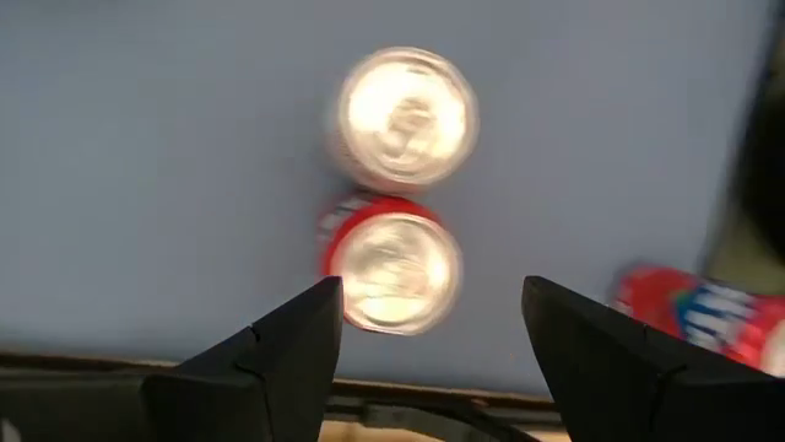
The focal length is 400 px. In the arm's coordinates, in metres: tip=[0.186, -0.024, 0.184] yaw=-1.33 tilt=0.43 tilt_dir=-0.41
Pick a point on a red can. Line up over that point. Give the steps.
Red can: pixel (726, 319)
Where the gripper would land: (383, 269)
Gap right in the picture ≈ 0.256 m
Gap up in the picture ≈ -0.049 m
Picture right, in the arm's axes = (cos(yaw), sin(yaw)) = (cos(-1.33), sin(-1.33)) = (0.238, -0.971)
Picture up, in the arm's axes = (-sin(yaw), cos(yaw)) = (0.971, 0.238)
Move = gap right × picture right + gap up × picture up = 0.256 × (0.238, -0.971) + (-0.049) × (0.971, 0.238) = (0.013, -0.260) m
New position = tip + move = (0.186, -0.024) + (0.013, -0.260) = (0.199, -0.284) m
Length of the move = √(0.013² + (-0.260)²) = 0.260 m
Lined up to begin with (within 0.02 m)? 0.260 ≥ 0.02, so no
